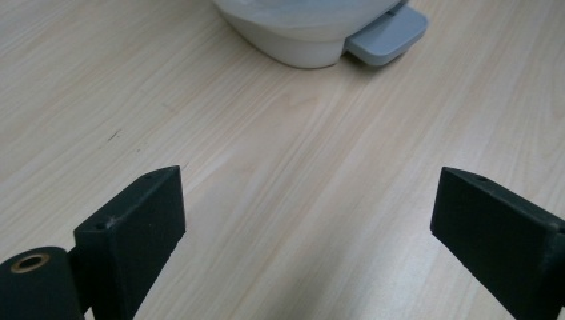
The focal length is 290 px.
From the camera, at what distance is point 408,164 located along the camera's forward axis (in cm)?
21.1

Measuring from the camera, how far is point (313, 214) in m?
0.195

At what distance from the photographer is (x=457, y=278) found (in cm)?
17.6

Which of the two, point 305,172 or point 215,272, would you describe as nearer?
point 215,272

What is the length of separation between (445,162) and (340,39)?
12.2cm

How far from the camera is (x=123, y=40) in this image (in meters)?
0.270

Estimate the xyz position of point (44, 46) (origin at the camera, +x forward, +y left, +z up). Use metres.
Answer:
(0.269, 0.223, 0.107)

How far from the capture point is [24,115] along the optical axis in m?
0.232

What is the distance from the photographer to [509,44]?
26.5 centimetres

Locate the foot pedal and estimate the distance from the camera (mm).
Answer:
(387,34), 232 mm

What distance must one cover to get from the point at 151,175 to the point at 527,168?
0.249m

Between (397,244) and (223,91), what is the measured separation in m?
0.175

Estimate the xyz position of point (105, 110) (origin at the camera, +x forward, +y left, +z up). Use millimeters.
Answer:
(233, 143, 41)

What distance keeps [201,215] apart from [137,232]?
126mm

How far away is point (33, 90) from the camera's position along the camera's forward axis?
24.4 centimetres

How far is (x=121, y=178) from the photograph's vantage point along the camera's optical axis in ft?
0.676

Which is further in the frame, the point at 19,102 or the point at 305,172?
the point at 19,102

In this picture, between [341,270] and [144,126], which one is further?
[144,126]
